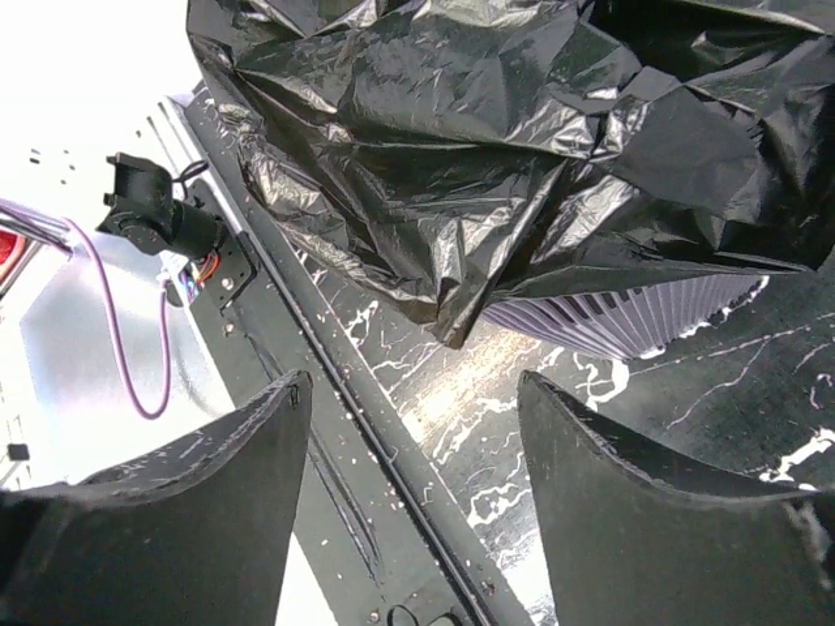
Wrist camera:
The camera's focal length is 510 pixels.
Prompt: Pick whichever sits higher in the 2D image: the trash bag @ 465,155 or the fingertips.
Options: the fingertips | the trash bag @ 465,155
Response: the trash bag @ 465,155

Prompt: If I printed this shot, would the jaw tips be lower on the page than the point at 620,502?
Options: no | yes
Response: no

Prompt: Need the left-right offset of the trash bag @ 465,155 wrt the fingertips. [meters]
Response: right: 0.013m

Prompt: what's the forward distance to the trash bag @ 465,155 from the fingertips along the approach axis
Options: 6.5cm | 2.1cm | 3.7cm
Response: 3.7cm

